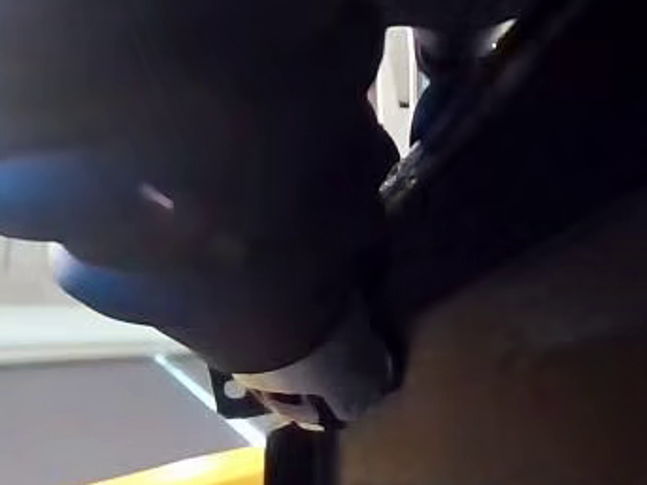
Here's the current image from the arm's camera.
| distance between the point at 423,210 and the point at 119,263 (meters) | 0.043 |
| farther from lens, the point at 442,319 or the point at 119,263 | point at 442,319 |
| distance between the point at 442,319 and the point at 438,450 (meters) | 0.023 |
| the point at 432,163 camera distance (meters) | 0.080 |
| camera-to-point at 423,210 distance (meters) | 0.085 |
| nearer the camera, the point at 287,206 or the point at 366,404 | point at 287,206 |
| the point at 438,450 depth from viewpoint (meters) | 0.094 |
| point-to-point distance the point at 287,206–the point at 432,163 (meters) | 0.025 |
